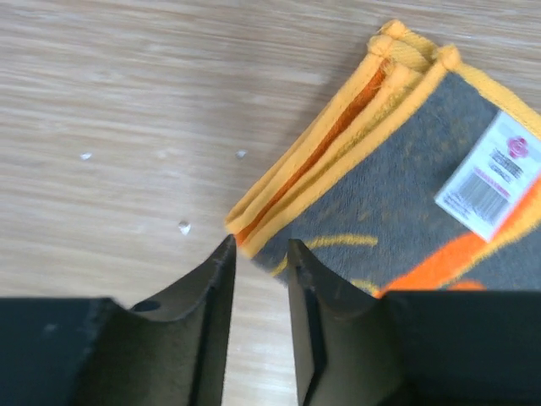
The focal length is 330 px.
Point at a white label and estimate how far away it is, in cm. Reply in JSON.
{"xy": [496, 173], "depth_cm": 14.2}
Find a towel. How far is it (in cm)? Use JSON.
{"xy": [352, 189], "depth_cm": 15.1}
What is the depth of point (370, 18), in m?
0.140
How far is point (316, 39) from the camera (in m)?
0.144
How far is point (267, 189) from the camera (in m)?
0.157
